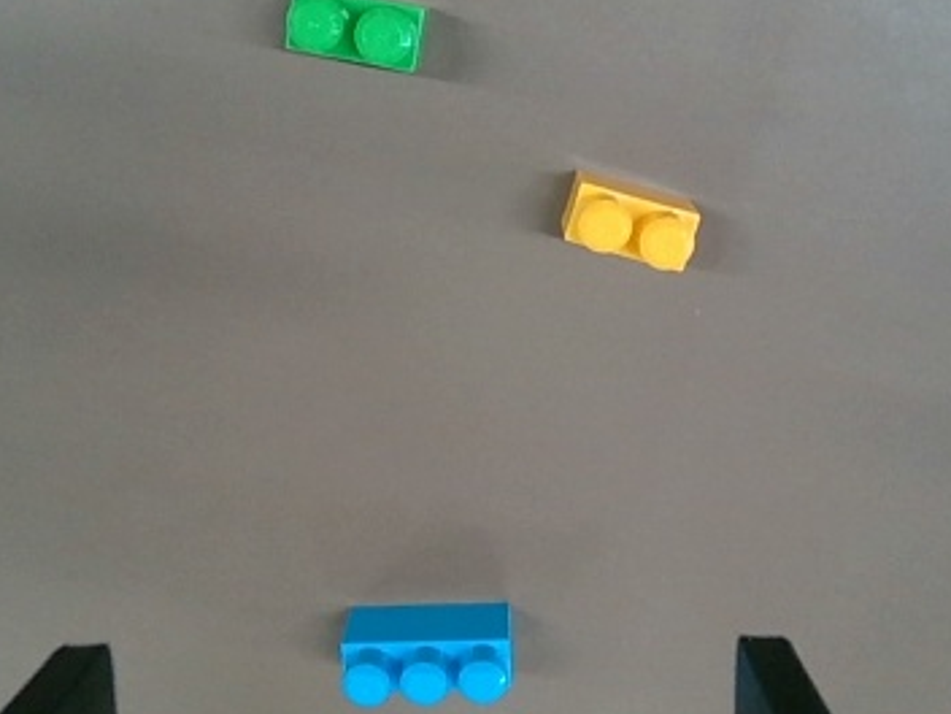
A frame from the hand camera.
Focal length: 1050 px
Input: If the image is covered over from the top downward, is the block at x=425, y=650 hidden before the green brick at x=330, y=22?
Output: No
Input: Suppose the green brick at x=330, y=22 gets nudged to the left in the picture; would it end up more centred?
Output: No
